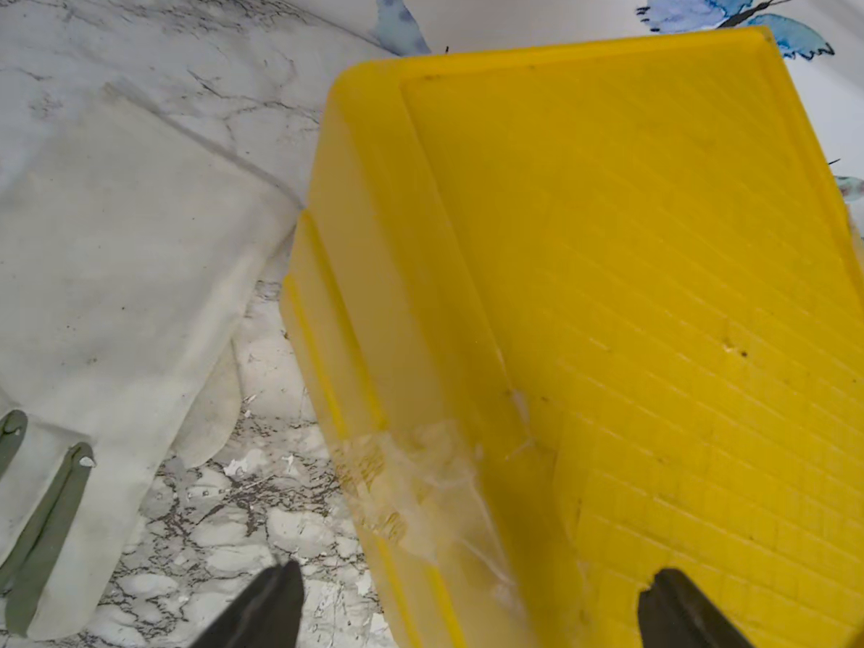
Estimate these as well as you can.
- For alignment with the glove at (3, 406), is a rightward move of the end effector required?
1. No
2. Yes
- 1.
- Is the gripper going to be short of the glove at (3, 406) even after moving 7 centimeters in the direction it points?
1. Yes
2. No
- 1.
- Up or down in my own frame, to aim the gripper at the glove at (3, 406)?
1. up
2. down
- 2.
